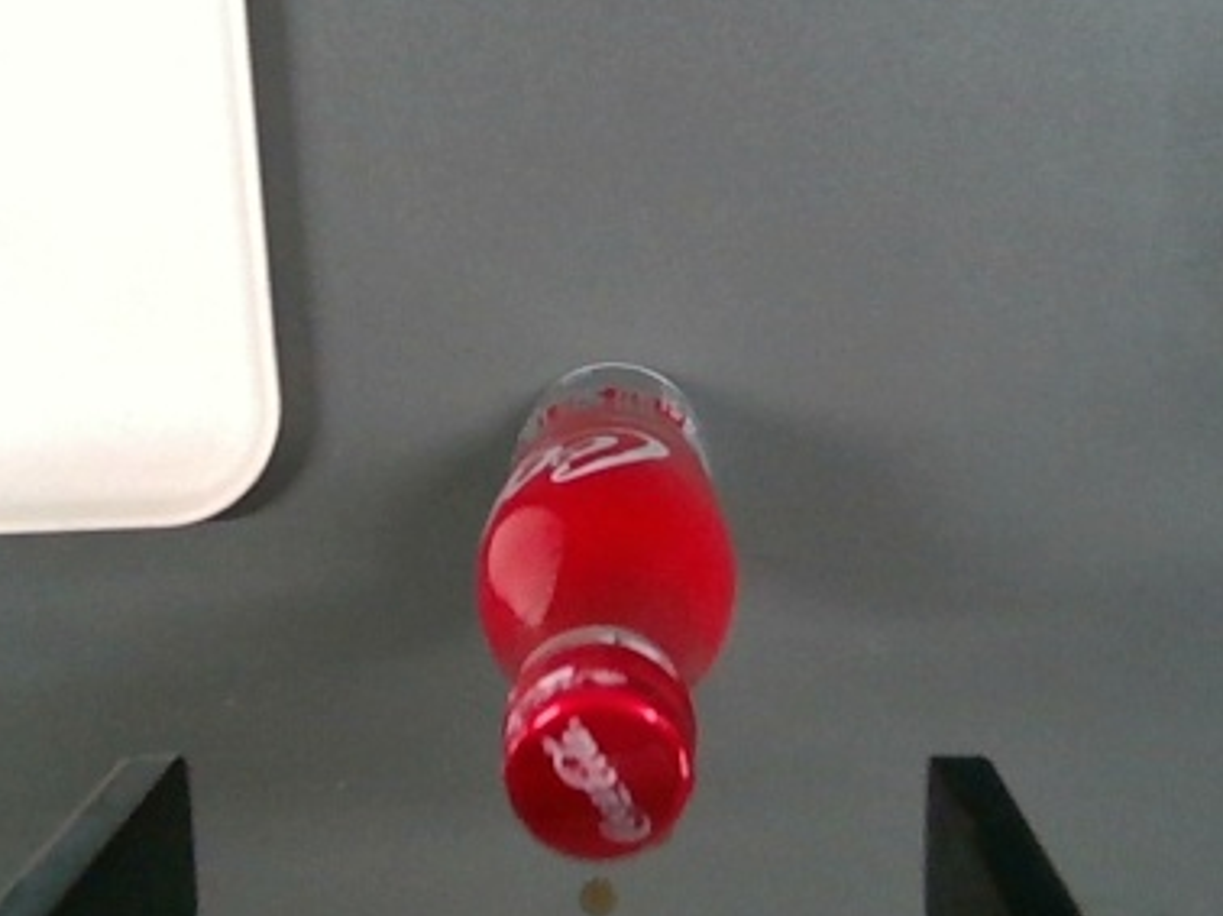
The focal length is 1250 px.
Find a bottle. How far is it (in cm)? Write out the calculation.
Pixel: (603, 548)
Edges: (480, 611), (729, 611)
Apparent size = 729 - 480 = 249 px
Physical size ~ 4.7 cm
Depth = focal length * physical size / apparent size = 1250 * 4.7 / 249 = 23.6 cm
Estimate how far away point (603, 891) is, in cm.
37.8
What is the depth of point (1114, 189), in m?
0.346
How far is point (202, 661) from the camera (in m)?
0.364
